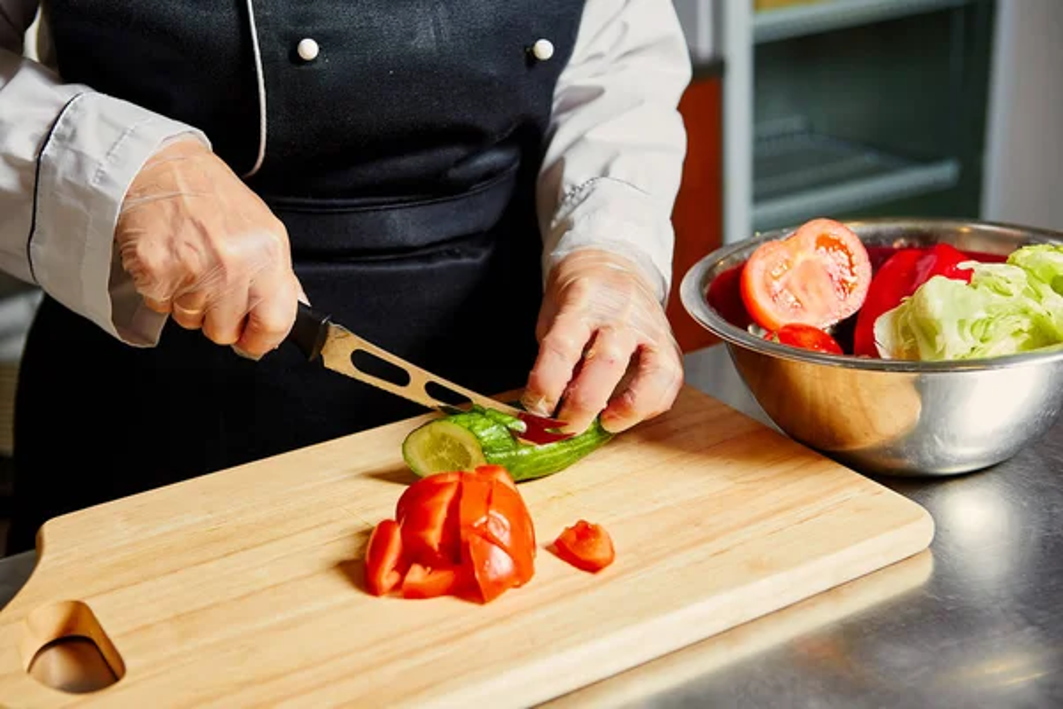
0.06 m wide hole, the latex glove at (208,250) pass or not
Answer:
No
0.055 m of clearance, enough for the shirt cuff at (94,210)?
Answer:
No
